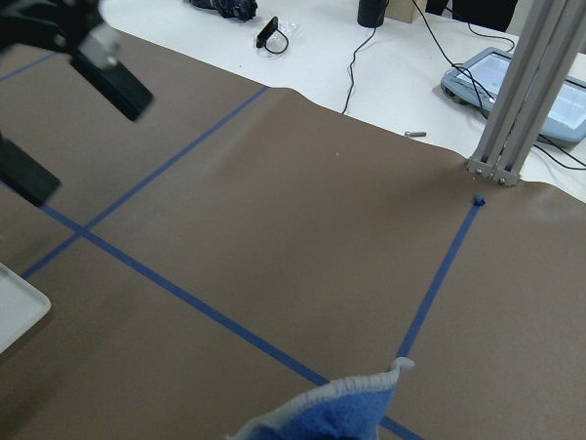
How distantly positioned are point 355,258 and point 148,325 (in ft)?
0.80

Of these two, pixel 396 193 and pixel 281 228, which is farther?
pixel 396 193

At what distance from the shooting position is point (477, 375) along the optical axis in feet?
1.44

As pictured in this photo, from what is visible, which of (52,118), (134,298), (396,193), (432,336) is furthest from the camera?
(52,118)

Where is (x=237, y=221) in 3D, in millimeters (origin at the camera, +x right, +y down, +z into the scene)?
(-71, 2, 575)

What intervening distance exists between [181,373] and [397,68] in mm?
848

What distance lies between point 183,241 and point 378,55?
0.75 metres

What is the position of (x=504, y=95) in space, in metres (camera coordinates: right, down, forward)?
(0.255, -0.151, 0.539)

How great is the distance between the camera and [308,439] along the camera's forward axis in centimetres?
15.9

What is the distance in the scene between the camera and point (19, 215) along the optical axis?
580 mm

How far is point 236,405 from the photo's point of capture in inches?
16.53

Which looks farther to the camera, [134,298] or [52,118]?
[52,118]

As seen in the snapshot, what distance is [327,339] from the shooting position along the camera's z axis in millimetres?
466

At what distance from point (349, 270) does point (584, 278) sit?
27.3cm

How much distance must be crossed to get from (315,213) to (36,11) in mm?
384

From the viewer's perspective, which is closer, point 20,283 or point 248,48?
point 20,283

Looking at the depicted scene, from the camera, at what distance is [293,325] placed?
0.48 m

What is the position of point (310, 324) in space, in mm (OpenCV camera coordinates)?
(19, 110, 477)

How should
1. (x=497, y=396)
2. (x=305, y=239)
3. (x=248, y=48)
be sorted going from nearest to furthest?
(x=497, y=396) < (x=305, y=239) < (x=248, y=48)

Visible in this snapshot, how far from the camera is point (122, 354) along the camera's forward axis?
1.489ft

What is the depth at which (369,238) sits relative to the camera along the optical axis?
557 mm

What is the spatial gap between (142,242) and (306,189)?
0.729 feet

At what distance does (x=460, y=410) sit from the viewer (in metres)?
0.42
